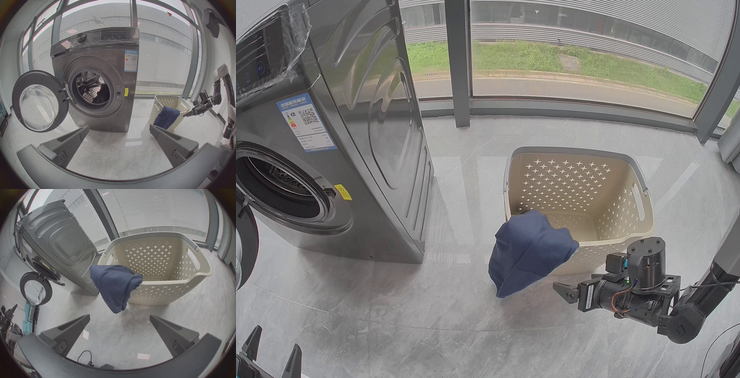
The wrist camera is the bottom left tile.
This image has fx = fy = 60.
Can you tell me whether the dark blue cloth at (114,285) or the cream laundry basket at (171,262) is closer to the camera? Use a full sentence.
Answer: From the camera's viewpoint, the closer of the dark blue cloth at (114,285) and the cream laundry basket at (171,262) is the dark blue cloth.
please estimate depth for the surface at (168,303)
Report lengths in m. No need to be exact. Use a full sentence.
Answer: Measured from the camera, the surface at (168,303) is 0.32 m away.
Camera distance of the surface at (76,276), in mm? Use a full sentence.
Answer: The surface at (76,276) appears at a camera distance of 382 mm.
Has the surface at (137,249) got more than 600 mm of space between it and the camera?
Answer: nope
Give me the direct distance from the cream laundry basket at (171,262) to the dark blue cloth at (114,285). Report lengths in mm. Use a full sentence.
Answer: In the real scene, the cream laundry basket at (171,262) and the dark blue cloth at (114,285) are separated by 389 mm, point to point.
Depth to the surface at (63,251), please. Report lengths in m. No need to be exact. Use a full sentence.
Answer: In this image, the depth of the surface at (63,251) is roughly 0.28 m.
